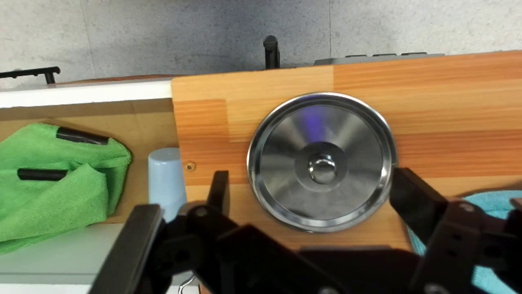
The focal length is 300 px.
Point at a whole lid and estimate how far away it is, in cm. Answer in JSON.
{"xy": [285, 171], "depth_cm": 20.4}
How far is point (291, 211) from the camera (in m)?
0.211
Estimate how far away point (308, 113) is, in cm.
19.2
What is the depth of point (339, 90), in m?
0.187
